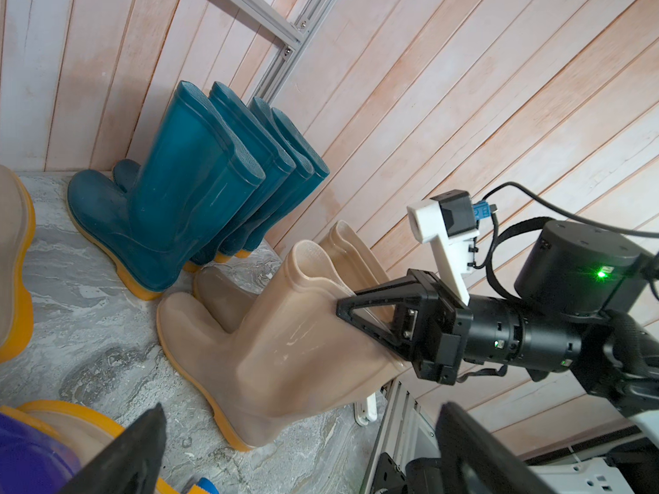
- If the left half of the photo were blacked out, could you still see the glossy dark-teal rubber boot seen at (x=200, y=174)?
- No
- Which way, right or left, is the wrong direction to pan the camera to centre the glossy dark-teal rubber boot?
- Right
